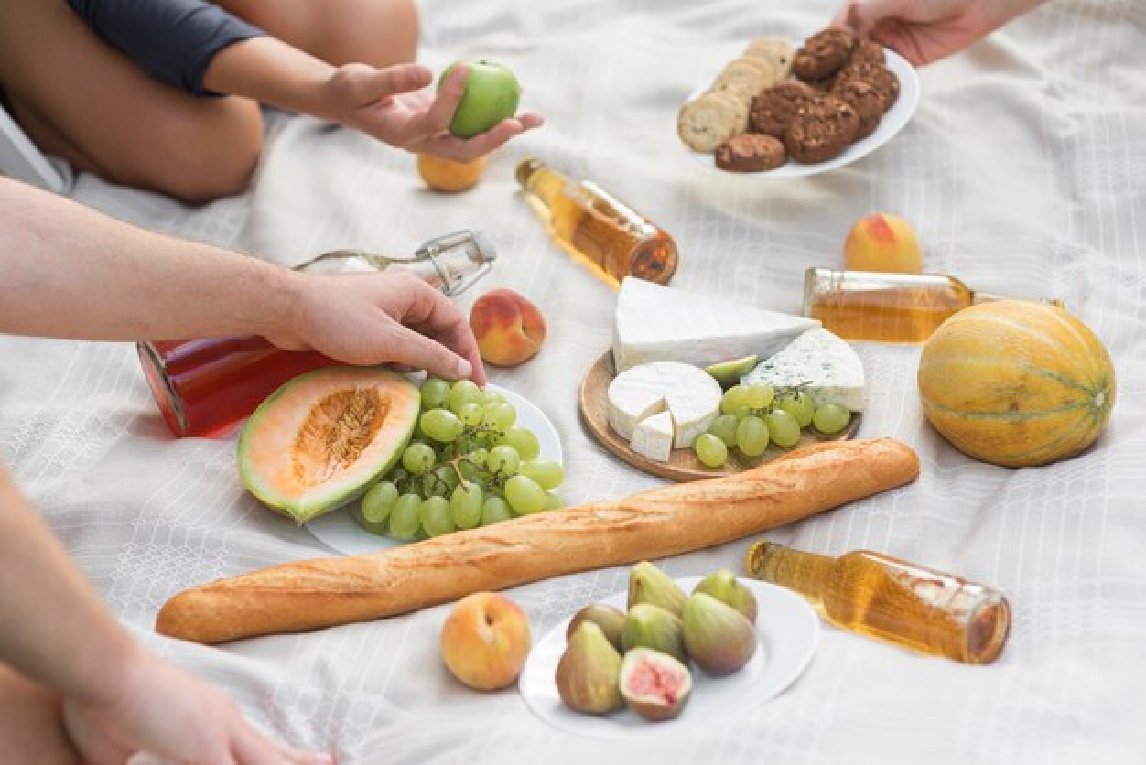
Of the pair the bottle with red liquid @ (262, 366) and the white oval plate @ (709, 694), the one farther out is the bottle with red liquid.
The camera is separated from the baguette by 1.56 metres.
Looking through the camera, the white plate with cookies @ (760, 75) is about 2.08 metres away.
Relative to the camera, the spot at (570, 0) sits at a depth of 2.40 metres.
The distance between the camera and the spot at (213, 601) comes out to 1.52 metres.
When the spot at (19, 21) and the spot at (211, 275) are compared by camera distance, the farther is the spot at (19, 21).
